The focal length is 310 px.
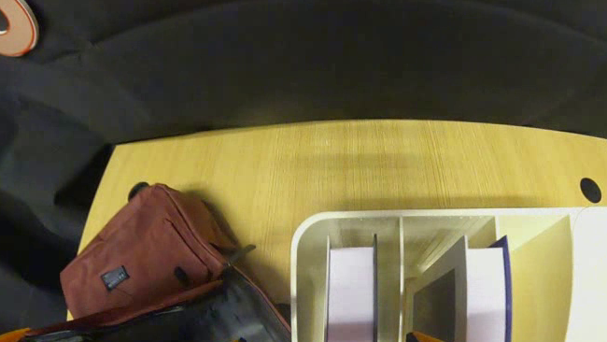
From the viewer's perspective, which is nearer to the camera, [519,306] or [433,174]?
[519,306]

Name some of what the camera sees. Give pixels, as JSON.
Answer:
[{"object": "white plastic bookshelf", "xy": [313, 297]}]

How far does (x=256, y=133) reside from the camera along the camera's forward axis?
0.575 m

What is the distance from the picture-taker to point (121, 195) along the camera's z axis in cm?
56.4

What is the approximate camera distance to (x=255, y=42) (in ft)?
1.108

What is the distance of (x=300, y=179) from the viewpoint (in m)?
0.502

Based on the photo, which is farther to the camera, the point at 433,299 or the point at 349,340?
the point at 433,299

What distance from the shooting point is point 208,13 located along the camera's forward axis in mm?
284

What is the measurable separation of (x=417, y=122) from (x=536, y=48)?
0.283m

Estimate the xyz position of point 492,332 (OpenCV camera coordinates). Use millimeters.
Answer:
(110, 100, 123)

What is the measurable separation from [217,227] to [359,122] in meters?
0.323

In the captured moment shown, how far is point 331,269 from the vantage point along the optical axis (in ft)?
0.556

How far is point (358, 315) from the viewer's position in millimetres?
149

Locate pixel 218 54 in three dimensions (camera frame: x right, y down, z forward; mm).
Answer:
(-111, -178, 359)

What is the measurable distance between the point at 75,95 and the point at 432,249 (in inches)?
22.30

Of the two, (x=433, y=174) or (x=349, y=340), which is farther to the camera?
(x=433, y=174)

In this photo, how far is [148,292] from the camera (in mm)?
347

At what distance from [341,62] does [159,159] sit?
1.444 feet
